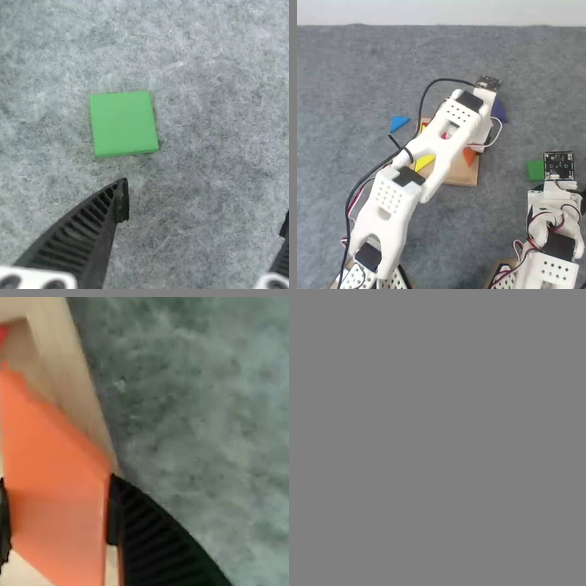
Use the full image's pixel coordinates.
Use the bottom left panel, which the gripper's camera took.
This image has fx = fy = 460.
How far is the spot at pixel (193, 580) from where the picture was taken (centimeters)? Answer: 9.3 centimeters from the camera.
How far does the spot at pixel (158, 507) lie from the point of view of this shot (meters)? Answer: It's roughly 0.114 meters from the lens.
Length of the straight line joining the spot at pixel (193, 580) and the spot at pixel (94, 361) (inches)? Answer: Roughly 2.4 inches in a straight line.
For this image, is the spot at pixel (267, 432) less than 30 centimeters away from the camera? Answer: Yes
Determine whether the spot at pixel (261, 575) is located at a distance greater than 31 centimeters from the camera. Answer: No
